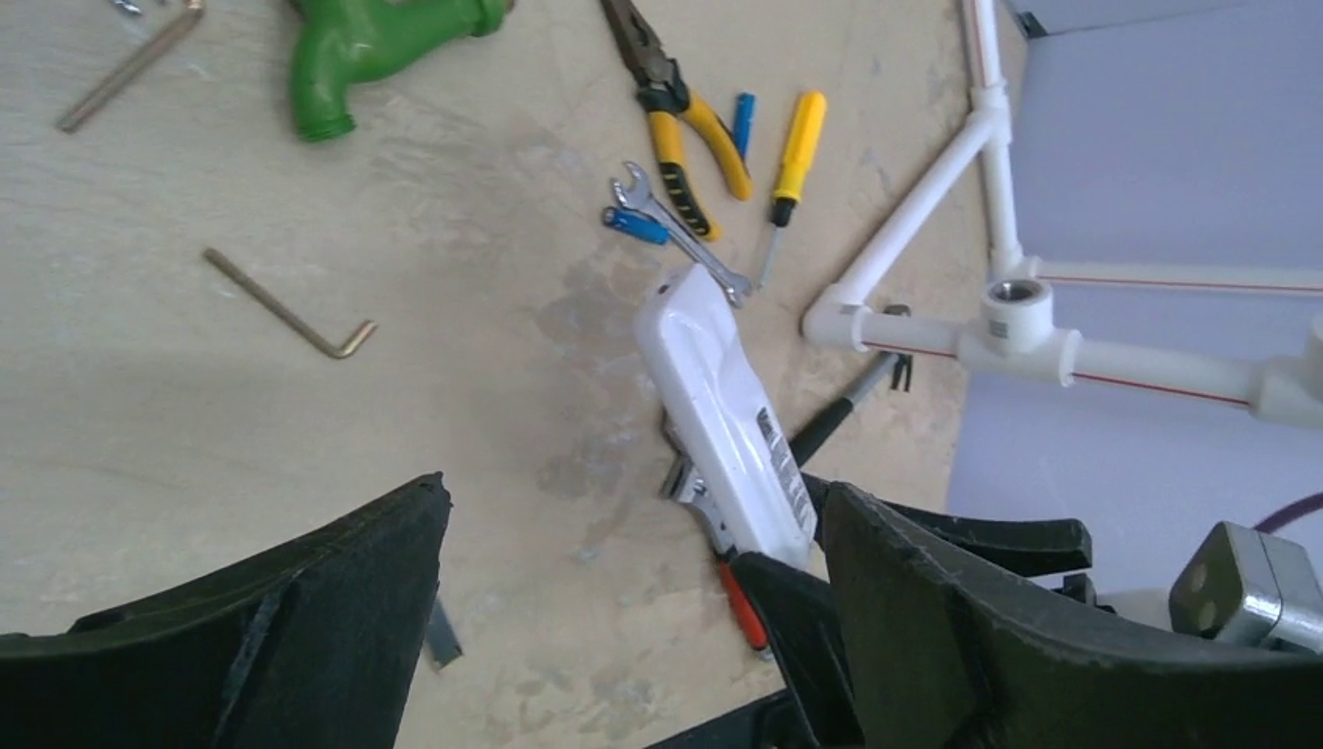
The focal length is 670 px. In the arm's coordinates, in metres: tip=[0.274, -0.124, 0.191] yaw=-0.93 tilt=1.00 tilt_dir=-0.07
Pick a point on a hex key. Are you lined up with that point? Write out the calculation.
Hex key: pixel (212, 256)
Where the gripper would land if lowered straight down: (334, 392)
Offset right in the picture ≈ -0.039 m
Offset up in the picture ≈ 0.053 m
Picture right, in the arm's axes = (cos(yaw), sin(yaw)) = (cos(-0.93), sin(-0.93)) = (0.598, -0.802)
Picture up, in the arm's axes = (-sin(yaw), cos(yaw)) = (0.802, 0.598)
Move = offset right * picture right + offset up * picture up = -0.039 * (0.598, -0.802) + 0.053 * (0.802, 0.598) = (0.019, 0.063) m
Goal = tip + move = (0.274, -0.124) + (0.019, 0.063) = (0.293, -0.061) m
Length of the move = sqrt(0.019^2 + 0.063^2) = 0.066 m
Lined up (within 0.02 m)? 0.066 >= 0.02, so no
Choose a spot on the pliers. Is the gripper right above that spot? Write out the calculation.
Pliers: pixel (668, 100)
Where the gripper would land if lowered straight down: (334, 392)
Offset right in the picture ≈ 0.174 m
Offset up in the picture ≈ 0.142 m
Picture right, in the arm's axes = (cos(yaw), sin(yaw)) = (cos(-0.93), sin(-0.93)) = (0.598, -0.802)
Picture up, in the arm's axes = (-sin(yaw), cos(yaw)) = (0.802, 0.598)
Move = offset right * picture right + offset up * picture up = 0.174 * (0.598, -0.802) + 0.142 * (0.802, 0.598) = (0.218, -0.055) m
Goal = tip + move = (0.274, -0.124) + (0.218, -0.055) = (0.492, -0.179) m
Length of the move = sqrt(0.218^2 + (-0.055)^2) = 0.225 m
Lined up (within 0.02 m)? 0.225 >= 0.02, so no
